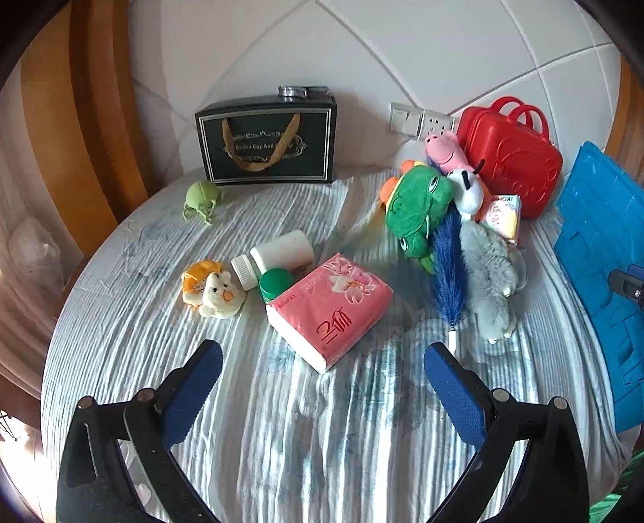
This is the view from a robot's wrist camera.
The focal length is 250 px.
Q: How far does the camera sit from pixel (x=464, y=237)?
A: around 31.8 centimeters
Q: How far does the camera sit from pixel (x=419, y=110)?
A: around 45.6 centimeters
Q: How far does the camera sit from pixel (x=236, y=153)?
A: around 44.3 centimeters
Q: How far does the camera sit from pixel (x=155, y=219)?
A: around 42.5 centimeters
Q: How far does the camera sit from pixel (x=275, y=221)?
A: around 42.1 centimeters
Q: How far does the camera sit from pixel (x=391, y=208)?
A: around 34.9 centimeters
